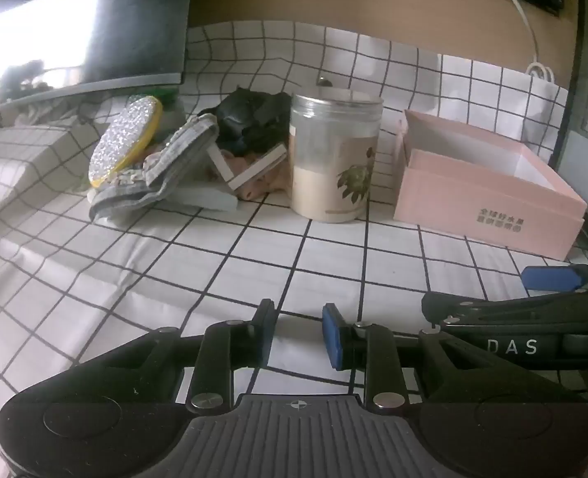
camera-to-spot at pixel column 137, row 144 distance ... 254 mm
camera-to-spot at pixel column 483, row 128 distance ... 367 mm
camera-to-spot at pixel column 307, row 85 distance ... 415 mm
camera-to-spot at pixel column 487, row 311 distance ... 129 mm
camera-to-spot at pixel column 294, row 55 distance ... 408 mm
